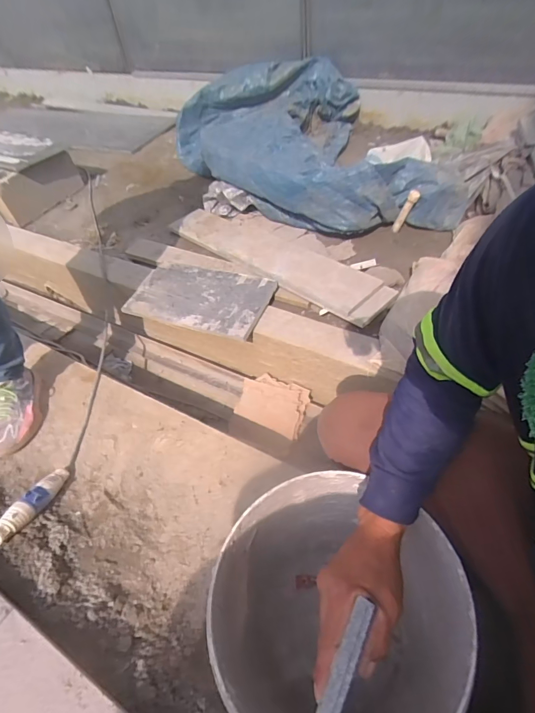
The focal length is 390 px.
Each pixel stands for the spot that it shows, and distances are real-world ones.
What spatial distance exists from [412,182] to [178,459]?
1.147 meters

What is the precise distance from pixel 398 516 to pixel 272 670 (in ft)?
1.386

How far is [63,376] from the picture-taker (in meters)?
1.132

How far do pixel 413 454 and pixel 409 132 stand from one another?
2135mm

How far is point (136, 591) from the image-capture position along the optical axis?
745mm

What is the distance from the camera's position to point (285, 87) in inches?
84.52

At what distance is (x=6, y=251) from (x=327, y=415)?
158.2 centimetres

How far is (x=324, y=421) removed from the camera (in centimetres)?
59.3

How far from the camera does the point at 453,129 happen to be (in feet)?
6.079

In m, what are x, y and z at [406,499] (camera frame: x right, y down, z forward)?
(0.158, 0.163, 0.448)

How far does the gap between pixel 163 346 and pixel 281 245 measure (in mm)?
555

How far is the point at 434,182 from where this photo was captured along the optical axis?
1.317 m

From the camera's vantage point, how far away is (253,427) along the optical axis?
3.802 feet

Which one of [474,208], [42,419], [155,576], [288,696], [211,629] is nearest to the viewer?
[211,629]

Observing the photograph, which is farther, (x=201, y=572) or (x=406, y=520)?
(x=201, y=572)

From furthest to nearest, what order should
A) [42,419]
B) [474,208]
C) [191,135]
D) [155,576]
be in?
[191,135], [474,208], [42,419], [155,576]

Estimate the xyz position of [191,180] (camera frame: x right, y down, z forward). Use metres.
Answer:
(-0.366, -0.845, 1.888)

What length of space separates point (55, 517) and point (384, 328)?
90.8 cm

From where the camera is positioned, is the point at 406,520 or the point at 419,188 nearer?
the point at 406,520

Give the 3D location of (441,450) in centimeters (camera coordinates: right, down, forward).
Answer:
(20.4, 11.0, 45.9)

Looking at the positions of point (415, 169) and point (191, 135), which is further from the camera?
point (191, 135)

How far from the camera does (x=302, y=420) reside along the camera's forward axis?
3.746ft

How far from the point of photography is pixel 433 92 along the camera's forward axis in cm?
201.0
